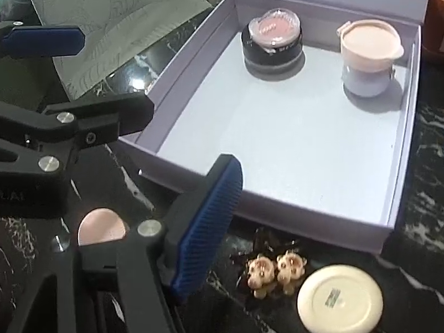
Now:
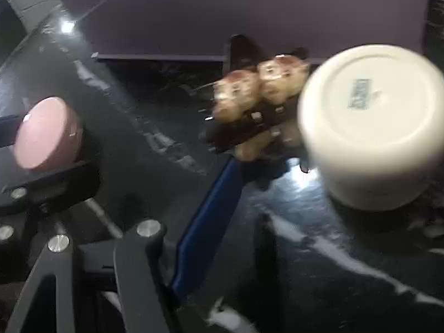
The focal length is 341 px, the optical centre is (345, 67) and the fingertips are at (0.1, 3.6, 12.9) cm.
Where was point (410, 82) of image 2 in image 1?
[360, 297]
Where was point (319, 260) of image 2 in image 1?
out of view
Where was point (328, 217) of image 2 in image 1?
out of view
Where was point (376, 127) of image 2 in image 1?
[336, 318]
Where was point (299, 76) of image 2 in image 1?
[300, 271]
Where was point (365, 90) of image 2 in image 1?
[335, 296]
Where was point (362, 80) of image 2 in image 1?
[335, 290]
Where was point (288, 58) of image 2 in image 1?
[295, 258]
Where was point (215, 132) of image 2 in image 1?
[243, 287]
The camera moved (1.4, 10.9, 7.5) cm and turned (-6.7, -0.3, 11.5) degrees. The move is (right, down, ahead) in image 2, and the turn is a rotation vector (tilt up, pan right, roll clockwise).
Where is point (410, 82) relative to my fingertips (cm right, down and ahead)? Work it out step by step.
In image 1: (360, 297)
Lens distortion: too large to triangulate
Depth ≈ 11.2 cm
Right of the camera = (x − centre x) × depth / focal length = (410 − 345) × 11.2 / 341 = 2.1 cm
Down from the camera = (y − centre y) × depth / focal length = (82 − 67) × 11.2 / 341 = 0.5 cm
Offset = (right, down, depth) − fingertips = (2.1, 0.5, 11.2) − (0.1, 3.6, 12.9) = (2.0, -3.1, -1.7) cm
Between the fingers? no
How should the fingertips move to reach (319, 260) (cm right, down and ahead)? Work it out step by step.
In image 1: out of view, so can't triangulate
Depth ≈ 11.9 cm
Right of the camera ≈ -1.0 cm
Down from the camera ≈ 7.6 cm
Offset = (right, down, depth) − fingertips = (-1.0, 7.6, 11.9) − (0.1, 3.6, 12.9) = (-1.1, 4.0, -1.0) cm
Between the fingers? no
